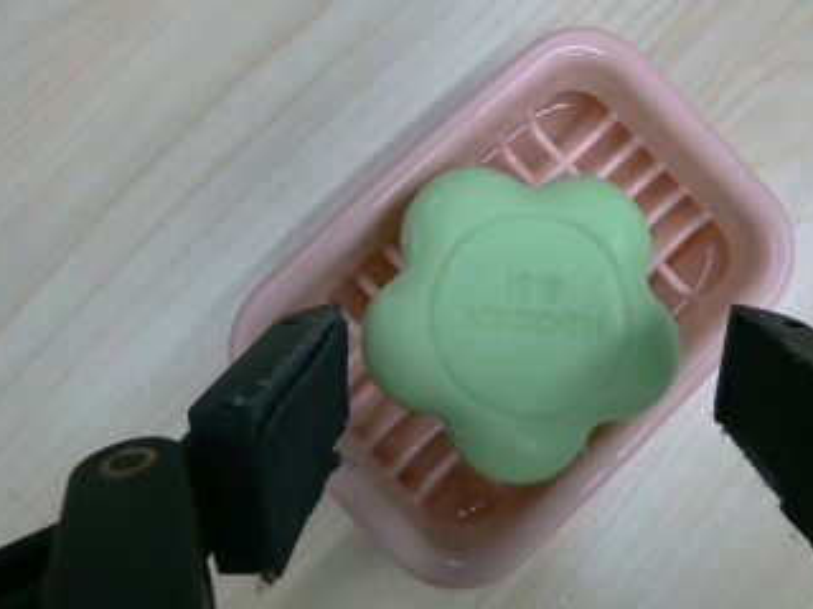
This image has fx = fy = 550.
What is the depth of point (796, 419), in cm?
7.9
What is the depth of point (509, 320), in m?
0.104
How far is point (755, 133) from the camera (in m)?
0.167
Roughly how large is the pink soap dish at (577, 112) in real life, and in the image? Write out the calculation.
True span: about 12.1 cm
Edge pixels: (334, 475), (710, 126)
Span in the image = sqrt((710 - 334)^2 + (475 - 126)^2) = 513 px
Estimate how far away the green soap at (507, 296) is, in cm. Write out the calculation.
True span: about 6.0 cm
Edge pixels: (412, 201), (628, 417)
Span in the image = sqrt((628 - 412)^2 + (417 - 201)^2) = 305 px
Depth = focal length * true span / span in the image = 550 * 6.0 / 305 = 10.8 cm
